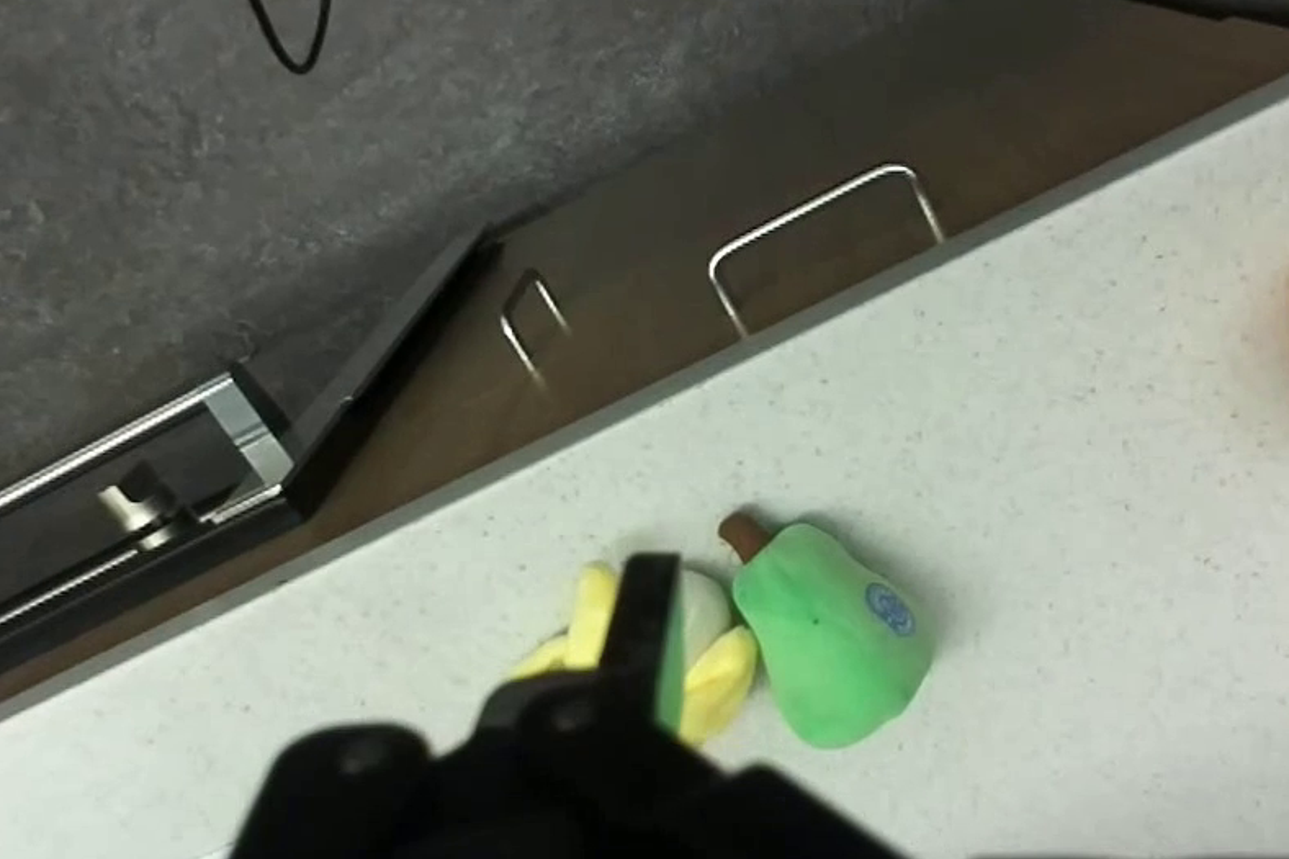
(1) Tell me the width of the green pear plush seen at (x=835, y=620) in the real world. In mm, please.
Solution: 56 mm
